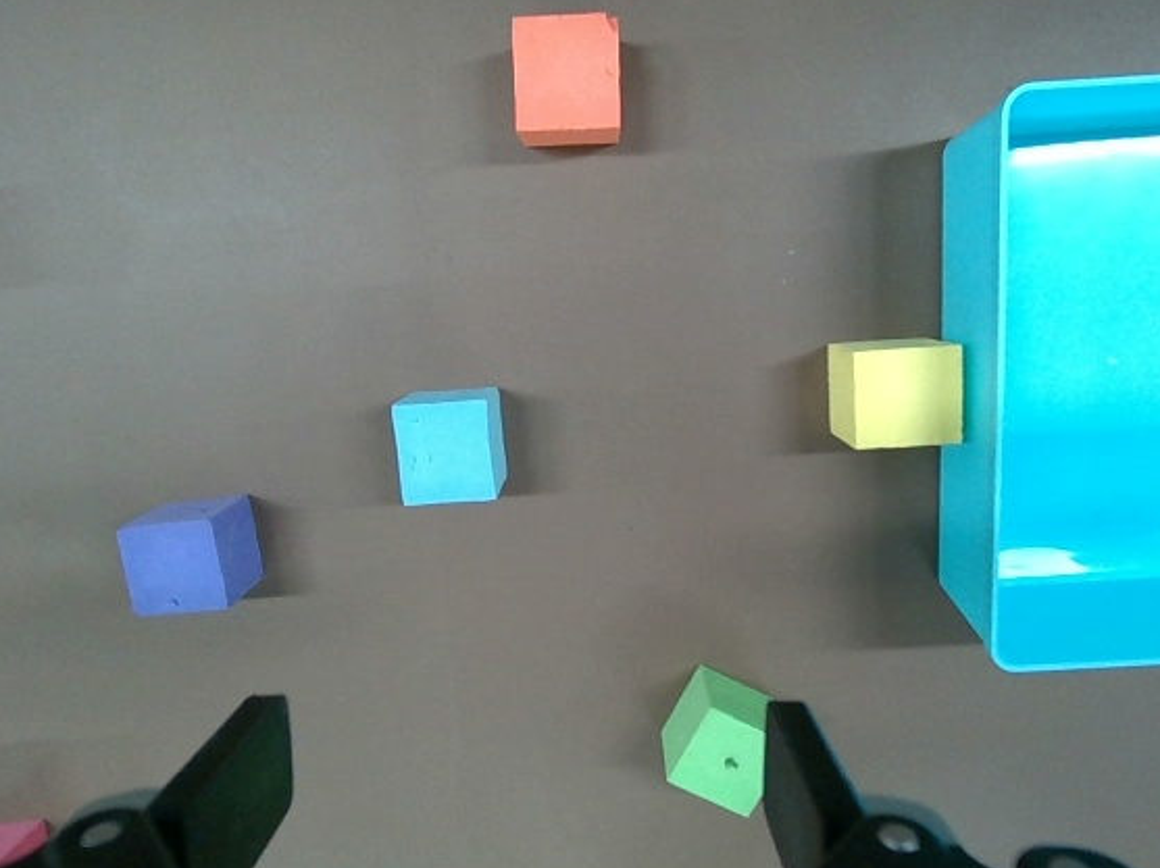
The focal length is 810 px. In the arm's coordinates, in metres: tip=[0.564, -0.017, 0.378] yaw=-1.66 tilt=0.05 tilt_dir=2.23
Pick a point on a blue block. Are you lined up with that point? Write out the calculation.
Blue block: at (446, 431)
Spot straight below the gripper: (586, 429)
Error right in the image ~ -0.083 m
Error up in the image ~ 0.009 m
Image right, in the arm's axes = (cos(yaw), sin(yaw)) = (cos(-1.66), sin(-1.66)) = (-0.089, -0.996)
Image up, in the arm's axes = (-sin(yaw), cos(yaw)) = (0.996, -0.089)
Move = error right * image right + error up * image up = -0.083 * (-0.089, -0.996) + 0.009 * (0.996, -0.089) = (0.016, 0.082) m
Target = tip + move = (0.564, -0.017) + (0.016, 0.082) = (0.580, 0.065) m
Distance to move = sqrt(0.016**2 + 0.082**2) = 0.084 m
Lined up (within 0.02 m)? 0.084 >= 0.02, so no
